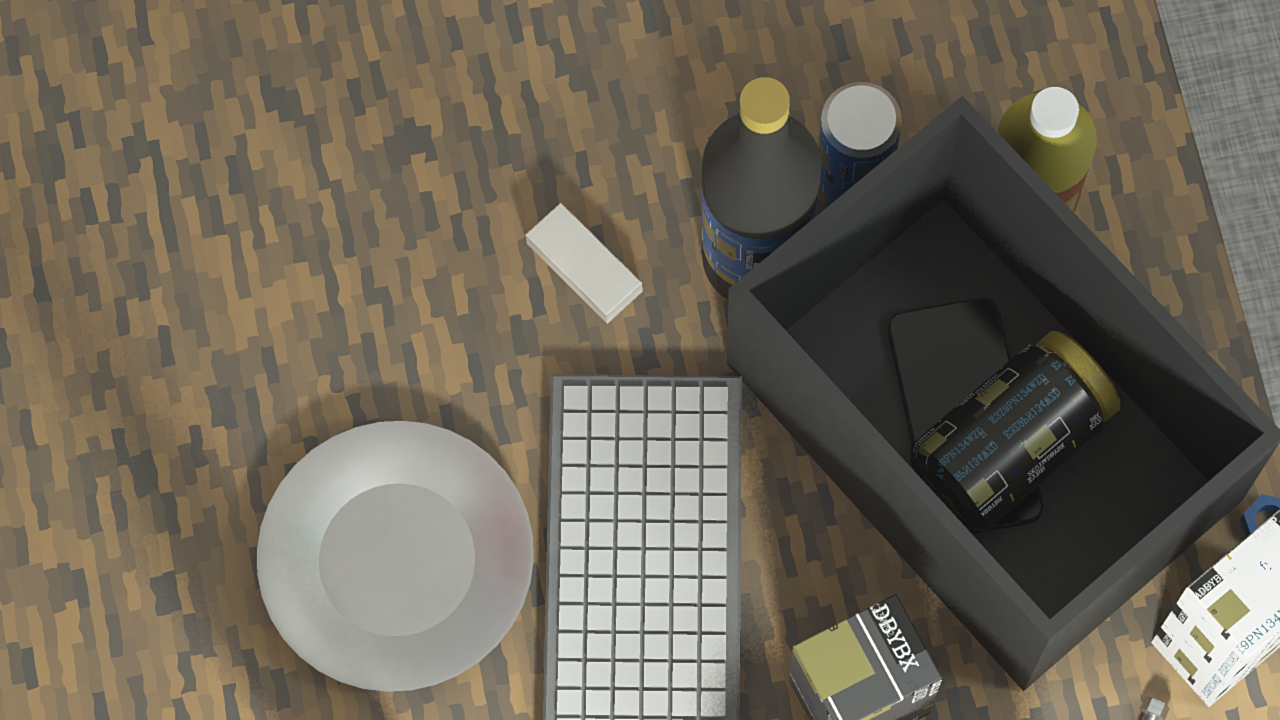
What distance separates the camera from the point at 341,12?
7.713 feet

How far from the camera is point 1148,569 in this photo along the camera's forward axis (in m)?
2.145

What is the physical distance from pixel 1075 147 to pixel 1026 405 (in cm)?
17.1

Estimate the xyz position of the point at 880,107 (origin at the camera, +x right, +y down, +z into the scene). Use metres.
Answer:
(0.158, -0.166, 2.180)

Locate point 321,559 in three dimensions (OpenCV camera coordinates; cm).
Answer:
(-21.4, 13.4, 223.5)

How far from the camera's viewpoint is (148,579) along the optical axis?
223.7 cm

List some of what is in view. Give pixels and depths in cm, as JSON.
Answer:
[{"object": "jar", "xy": [1015, 430], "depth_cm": 216.5}, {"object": "block", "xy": [584, 263], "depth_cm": 227.2}]

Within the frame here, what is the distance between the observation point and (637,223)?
230.2cm

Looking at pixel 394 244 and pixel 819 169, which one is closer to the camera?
pixel 819 169

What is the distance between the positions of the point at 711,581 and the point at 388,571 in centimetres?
21.8

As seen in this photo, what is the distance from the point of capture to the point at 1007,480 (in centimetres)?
216.6

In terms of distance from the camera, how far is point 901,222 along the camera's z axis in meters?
2.265

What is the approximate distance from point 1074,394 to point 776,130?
30.1 cm

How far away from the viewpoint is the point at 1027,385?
2.175 metres

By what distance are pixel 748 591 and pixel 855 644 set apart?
6.15 inches

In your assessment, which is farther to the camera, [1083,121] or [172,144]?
[172,144]

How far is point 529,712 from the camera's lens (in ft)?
7.241
